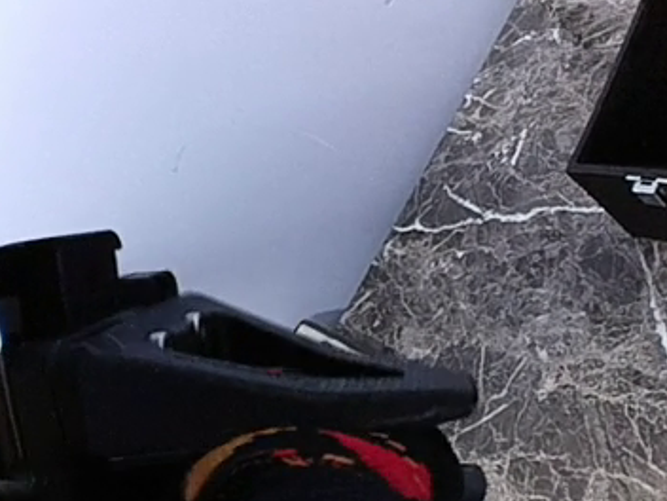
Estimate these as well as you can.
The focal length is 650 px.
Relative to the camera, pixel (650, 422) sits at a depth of 31.5 centimetres.
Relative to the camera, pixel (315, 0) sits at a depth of 64.5 centimetres.
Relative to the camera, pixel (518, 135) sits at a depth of 55.5 centimetres.
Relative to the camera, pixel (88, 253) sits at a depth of 14.0 centimetres.
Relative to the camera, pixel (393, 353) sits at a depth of 54.7 centimetres.
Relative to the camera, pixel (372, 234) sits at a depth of 70.3 centimetres.
